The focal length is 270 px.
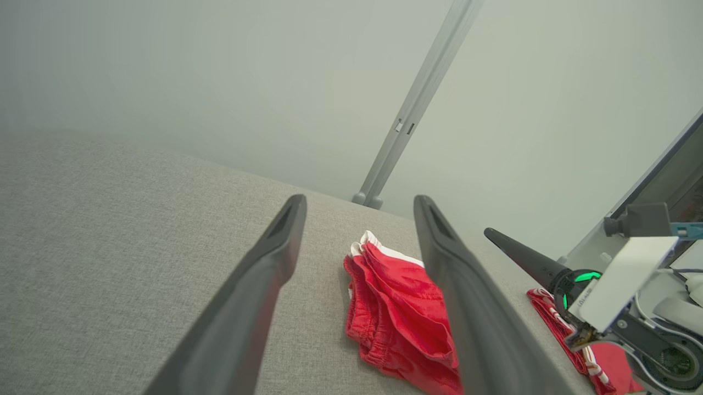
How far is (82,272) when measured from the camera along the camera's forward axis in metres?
0.217

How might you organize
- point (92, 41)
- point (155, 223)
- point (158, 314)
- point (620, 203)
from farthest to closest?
point (620, 203) → point (92, 41) → point (155, 223) → point (158, 314)

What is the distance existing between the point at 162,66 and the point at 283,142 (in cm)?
32.6

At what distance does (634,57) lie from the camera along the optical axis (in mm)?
781

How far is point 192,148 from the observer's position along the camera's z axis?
713 millimetres

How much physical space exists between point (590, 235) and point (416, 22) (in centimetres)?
116.1

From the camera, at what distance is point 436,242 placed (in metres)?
0.082

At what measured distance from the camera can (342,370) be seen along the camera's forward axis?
238 mm

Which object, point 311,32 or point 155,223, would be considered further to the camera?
point 311,32

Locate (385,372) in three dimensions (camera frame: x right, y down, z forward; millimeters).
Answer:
(31, 171, 246)

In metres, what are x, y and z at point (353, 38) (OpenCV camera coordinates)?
(0.003, -0.363, 0.645)

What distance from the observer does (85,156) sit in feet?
1.113

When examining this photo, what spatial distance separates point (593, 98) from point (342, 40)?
81.8 cm

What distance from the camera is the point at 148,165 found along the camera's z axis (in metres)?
0.370

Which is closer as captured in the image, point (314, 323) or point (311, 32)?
point (314, 323)

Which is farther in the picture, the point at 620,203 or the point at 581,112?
the point at 620,203

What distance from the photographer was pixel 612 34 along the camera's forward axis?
0.736m

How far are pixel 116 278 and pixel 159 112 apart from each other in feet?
1.905

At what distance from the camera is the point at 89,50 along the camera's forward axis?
0.571m

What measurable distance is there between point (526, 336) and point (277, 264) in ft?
0.205

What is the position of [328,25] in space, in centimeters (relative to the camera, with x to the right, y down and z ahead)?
(-5.6, -38.2, 62.3)

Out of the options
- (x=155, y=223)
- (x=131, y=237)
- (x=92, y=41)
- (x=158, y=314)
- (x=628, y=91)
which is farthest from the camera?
(x=628, y=91)

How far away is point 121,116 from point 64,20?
0.220 metres
